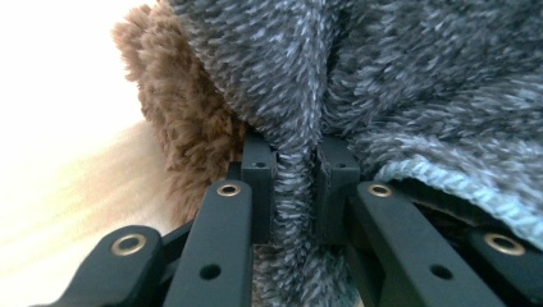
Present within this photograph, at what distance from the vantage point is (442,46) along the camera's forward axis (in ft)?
0.27

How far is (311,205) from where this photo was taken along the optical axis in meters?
0.10

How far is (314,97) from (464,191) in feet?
0.16

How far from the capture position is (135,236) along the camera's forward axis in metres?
0.06

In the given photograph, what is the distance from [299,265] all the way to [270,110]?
5.2 cm

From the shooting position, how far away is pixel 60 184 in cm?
13.9

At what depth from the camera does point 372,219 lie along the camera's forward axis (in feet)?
0.21

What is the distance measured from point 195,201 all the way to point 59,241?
2.42 inches

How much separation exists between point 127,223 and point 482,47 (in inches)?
6.22

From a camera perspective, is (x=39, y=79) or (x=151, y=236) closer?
(x=151, y=236)

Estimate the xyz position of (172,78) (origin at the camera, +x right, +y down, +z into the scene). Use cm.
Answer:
(-4.0, -3.1, 11.3)

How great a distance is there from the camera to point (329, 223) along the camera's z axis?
0.283 feet

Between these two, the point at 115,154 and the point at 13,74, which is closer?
the point at 115,154

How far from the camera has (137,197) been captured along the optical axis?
0.14 m

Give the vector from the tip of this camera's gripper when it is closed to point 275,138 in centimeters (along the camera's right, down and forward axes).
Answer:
(-0.3, 0.0, -1.4)

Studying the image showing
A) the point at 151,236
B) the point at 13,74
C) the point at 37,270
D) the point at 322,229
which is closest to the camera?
the point at 151,236

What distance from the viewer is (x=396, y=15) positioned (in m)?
0.08

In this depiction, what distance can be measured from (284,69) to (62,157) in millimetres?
138

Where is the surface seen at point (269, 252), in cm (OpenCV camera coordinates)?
(-0.1, 3.3, 9.3)

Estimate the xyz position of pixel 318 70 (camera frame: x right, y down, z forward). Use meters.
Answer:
(0.015, -0.026, 0.087)

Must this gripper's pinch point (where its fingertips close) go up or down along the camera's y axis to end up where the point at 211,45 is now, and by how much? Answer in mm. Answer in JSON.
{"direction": "up", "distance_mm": 26}

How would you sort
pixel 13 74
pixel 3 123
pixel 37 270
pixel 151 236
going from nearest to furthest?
pixel 151 236
pixel 37 270
pixel 3 123
pixel 13 74

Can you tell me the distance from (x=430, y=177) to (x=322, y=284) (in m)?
0.05

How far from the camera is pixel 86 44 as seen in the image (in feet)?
0.71

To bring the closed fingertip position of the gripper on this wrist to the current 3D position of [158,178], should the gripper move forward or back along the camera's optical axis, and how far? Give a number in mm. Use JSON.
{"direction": "forward", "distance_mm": 47}

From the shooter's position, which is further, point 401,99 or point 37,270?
point 37,270

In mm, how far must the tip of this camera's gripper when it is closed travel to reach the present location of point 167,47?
59
